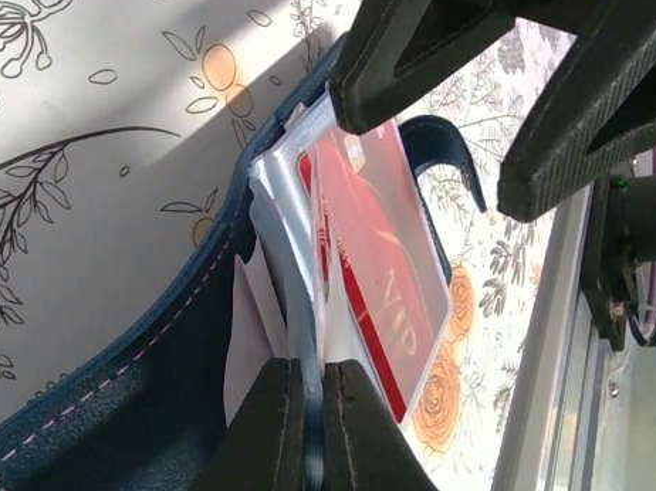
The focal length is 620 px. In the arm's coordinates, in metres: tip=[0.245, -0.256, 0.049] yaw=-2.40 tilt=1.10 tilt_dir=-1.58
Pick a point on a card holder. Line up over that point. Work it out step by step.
Card holder: pixel (107, 447)
Where the gripper would land: (158, 386)
Gap right in the picture ≈ -0.010 m
Gap up in the picture ≈ -0.010 m
Picture right, in the arm's axes = (cos(yaw), sin(yaw)) = (cos(-2.40), sin(-2.40)) = (-0.737, -0.675)
Picture up, in the arm's axes = (-sin(yaw), cos(yaw)) = (0.675, -0.737)
Move = gap right * picture right + gap up * picture up = -0.010 * (-0.737, -0.675) + (-0.010) * (0.675, -0.737) = (0.001, 0.014) m
New position = tip + move = (0.245, -0.256) + (0.001, 0.014) = (0.246, -0.242) m
Distance to move = sqrt(0.001^2 + 0.014^2) = 0.014 m
Already lined up (within 0.02 m)? 0.014 < 0.02, so yes
